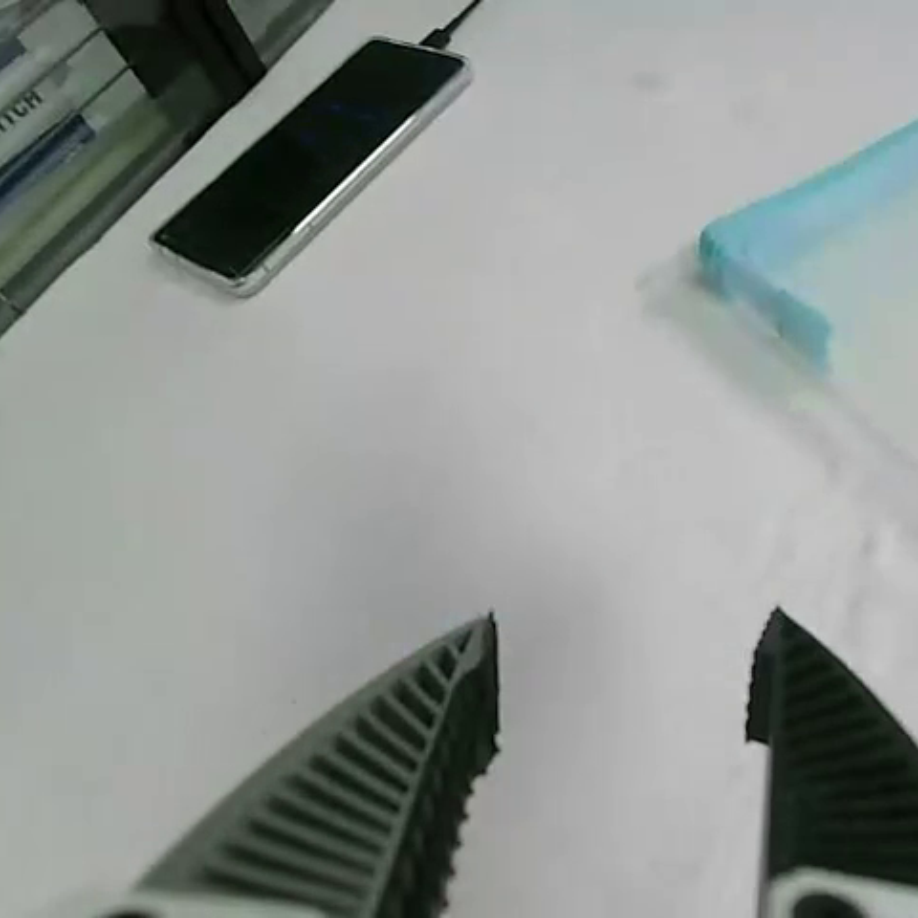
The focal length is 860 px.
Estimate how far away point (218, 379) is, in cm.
39.1
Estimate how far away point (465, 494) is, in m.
0.314
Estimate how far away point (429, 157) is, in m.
0.432
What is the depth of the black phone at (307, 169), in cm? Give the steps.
Physical size ~ 18.2 cm
Opposite edges: (198, 268), (447, 44)
Size in the image = sqrt((447 - 198)**2 + (268 - 44)**2) = 335 px
Distance = focal length * physical size / size in the image = 860 * 18.2 / 335 = 46.7 cm
